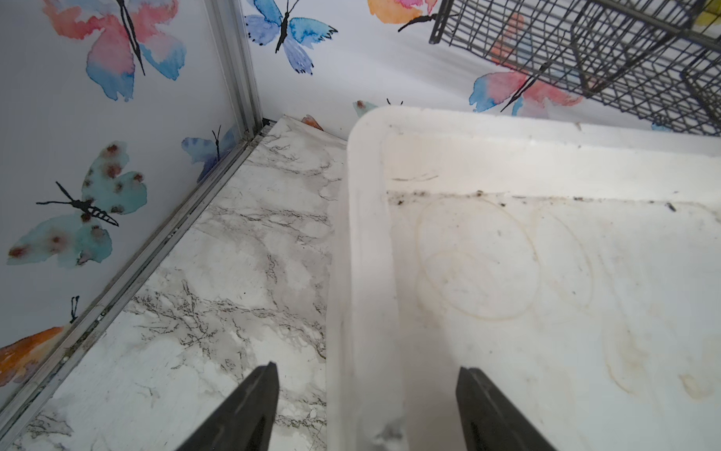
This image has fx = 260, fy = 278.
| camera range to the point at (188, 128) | 395mm |
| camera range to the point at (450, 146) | 115mm |
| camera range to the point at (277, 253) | 363mm |
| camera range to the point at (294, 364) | 301mm |
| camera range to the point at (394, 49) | 355mm |
